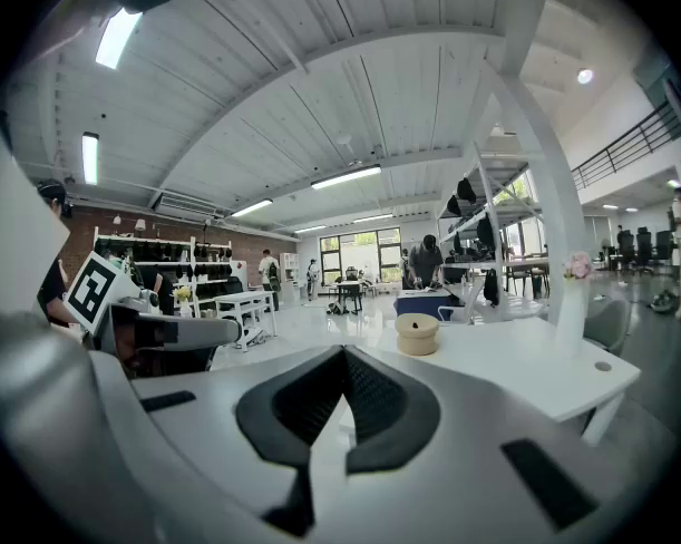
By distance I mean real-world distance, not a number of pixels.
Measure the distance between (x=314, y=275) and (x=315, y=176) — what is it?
9.798ft

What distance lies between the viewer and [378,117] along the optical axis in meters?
1.588

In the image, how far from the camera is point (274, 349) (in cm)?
227.3

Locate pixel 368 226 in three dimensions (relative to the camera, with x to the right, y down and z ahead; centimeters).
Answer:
(84.9, -137.5, 496.6)

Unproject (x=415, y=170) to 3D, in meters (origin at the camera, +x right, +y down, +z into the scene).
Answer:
(1.460, -1.987, 2.801)

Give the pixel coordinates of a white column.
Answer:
[556, 241]

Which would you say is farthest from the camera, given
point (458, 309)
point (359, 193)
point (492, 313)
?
point (359, 193)

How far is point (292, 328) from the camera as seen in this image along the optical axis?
319.1 centimetres

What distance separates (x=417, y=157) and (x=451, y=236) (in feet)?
4.666

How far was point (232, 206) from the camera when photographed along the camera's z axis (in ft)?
12.380

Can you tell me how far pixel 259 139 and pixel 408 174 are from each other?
2791 millimetres

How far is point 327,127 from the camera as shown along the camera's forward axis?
68.69 inches

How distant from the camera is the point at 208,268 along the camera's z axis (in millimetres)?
3459

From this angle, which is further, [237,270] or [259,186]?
[237,270]

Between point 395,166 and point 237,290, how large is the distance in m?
4.489

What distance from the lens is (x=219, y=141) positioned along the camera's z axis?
161.2 cm

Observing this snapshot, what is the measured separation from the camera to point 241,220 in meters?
4.644

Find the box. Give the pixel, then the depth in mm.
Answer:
(417, 334), 526 mm

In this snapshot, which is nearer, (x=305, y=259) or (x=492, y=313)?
(x=492, y=313)

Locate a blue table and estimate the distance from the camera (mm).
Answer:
(428, 306), 1936 mm
